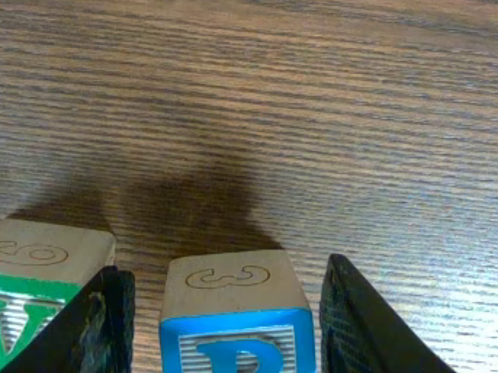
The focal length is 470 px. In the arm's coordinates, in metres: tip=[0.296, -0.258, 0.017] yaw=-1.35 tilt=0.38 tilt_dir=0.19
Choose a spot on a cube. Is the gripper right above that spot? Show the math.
Cube: at (237, 320)
Going straight down, the gripper lands at: (206, 287)
Error right in the image ≈ 0.006 m
Error up in the image ≈ -0.004 m
Image right, in the arm's axes = (cos(yaw), sin(yaw)) = (cos(-1.35), sin(-1.35)) = (0.219, -0.976)
Image up, in the arm's axes = (-sin(yaw), cos(yaw)) = (0.976, 0.219)
Move = error right * image right + error up * image up = 0.006 * (0.219, -0.976) + (-0.004) * (0.976, 0.219) = (-0.003, -0.007) m
Target = tip + move = (0.296, -0.258) + (-0.003, -0.007) = (0.293, -0.265) m
Length of the move = sqrt((-0.003)^2 + (-0.007)^2) = 0.008 m
Lined up (within 0.02 m)? 0.008 < 0.02, so yes
